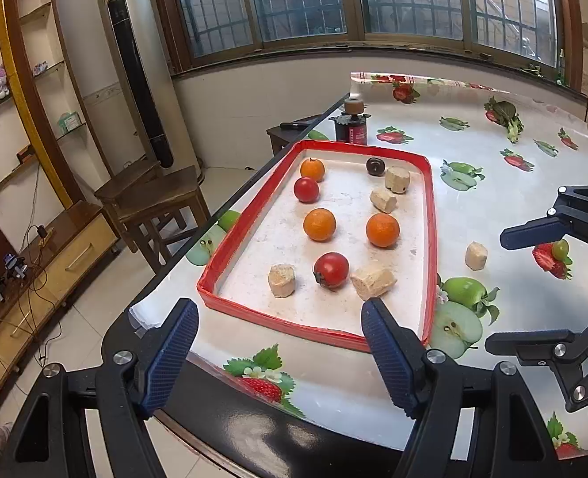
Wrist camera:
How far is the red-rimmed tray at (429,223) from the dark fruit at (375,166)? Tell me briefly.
5.1 inches or so.

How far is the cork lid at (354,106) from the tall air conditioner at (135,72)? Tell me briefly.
65.0 inches or so.

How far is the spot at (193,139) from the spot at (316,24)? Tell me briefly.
53.0 inches or so.

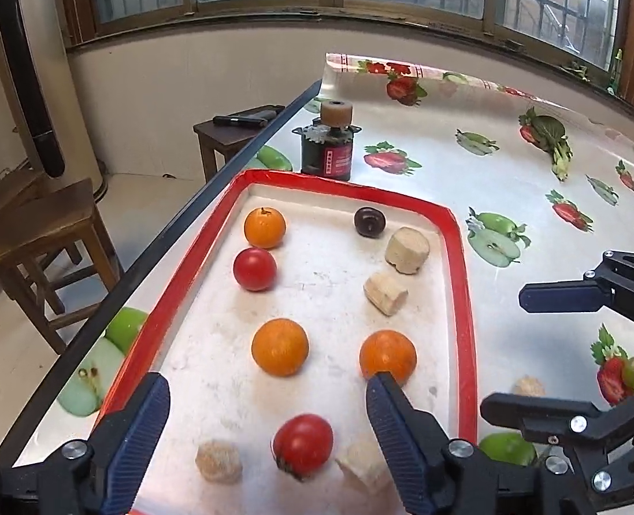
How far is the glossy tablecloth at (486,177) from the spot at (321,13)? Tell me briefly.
43.1 inches or so.

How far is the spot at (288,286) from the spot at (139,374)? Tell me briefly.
5.0 inches or so.

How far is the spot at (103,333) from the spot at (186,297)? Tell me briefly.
2.7 inches or so.

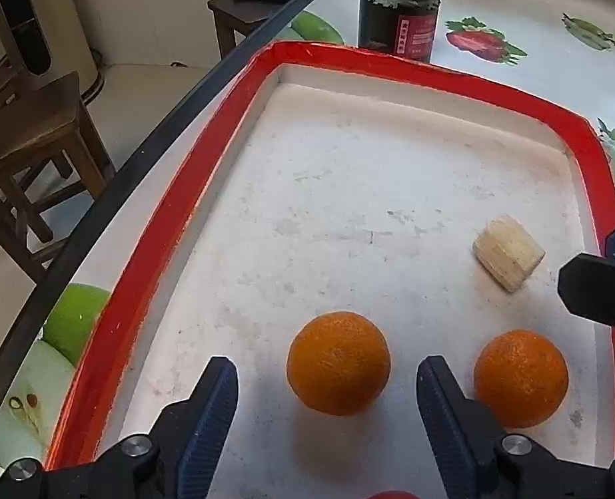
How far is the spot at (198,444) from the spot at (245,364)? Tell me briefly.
2.9 inches or so.

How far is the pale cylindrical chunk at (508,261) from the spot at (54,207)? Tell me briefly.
56.4 inches or so.

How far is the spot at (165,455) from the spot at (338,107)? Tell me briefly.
8.3 inches or so.

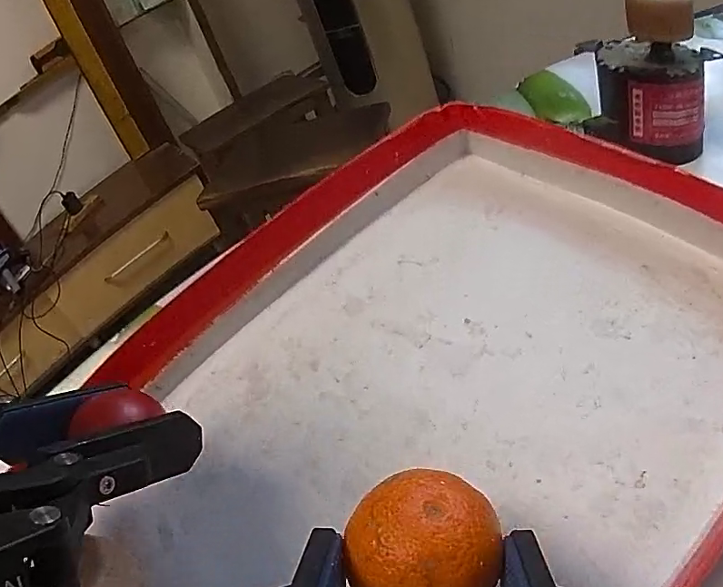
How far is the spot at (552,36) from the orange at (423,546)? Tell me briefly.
70.0 inches or so.

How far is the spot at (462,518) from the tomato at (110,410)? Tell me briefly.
4.5 inches or so.

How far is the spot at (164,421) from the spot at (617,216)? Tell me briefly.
7.6 inches or so.

